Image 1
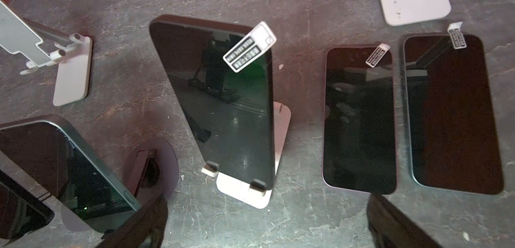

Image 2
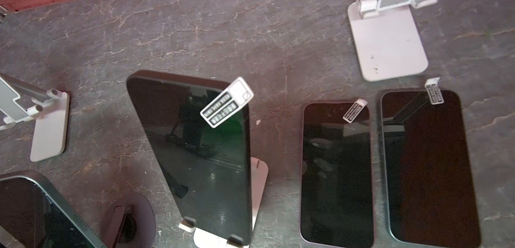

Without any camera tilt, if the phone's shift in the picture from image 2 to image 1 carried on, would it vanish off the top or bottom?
Top.
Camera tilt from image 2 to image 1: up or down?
Down.
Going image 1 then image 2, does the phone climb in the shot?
No.
